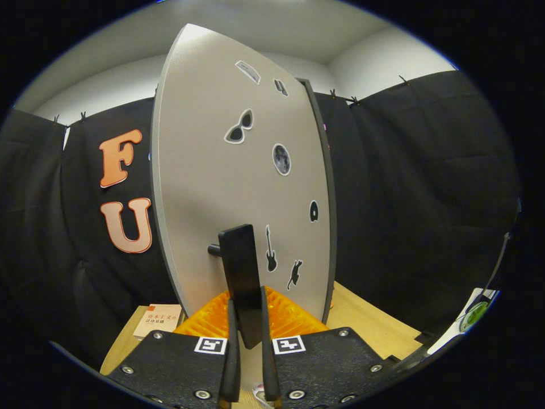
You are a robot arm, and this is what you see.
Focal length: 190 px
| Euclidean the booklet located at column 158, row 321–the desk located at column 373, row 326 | 0.803 m |
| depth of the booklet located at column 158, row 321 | 0.443 m |
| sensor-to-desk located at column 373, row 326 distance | 0.472 m |
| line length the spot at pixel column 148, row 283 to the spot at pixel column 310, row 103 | 1.119 m |
